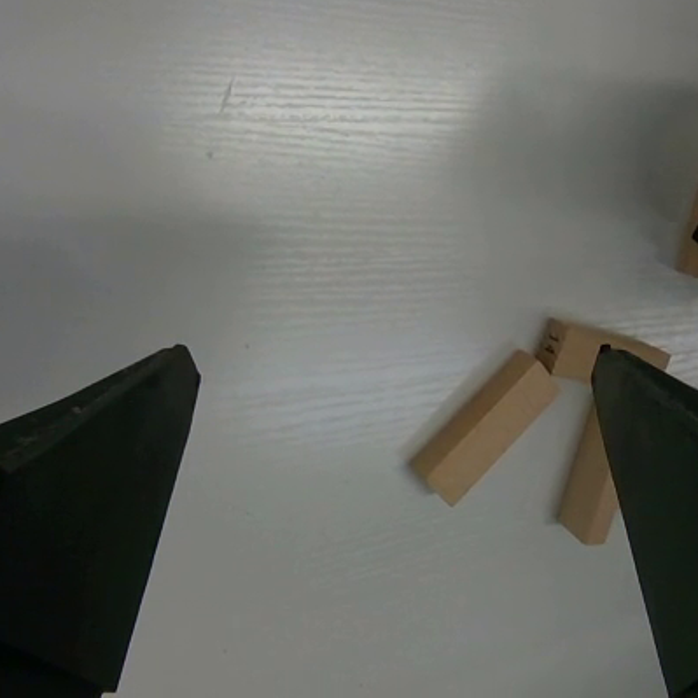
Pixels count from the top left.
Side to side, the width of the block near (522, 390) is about 0.027 metres.
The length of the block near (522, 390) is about 0.074 metres.
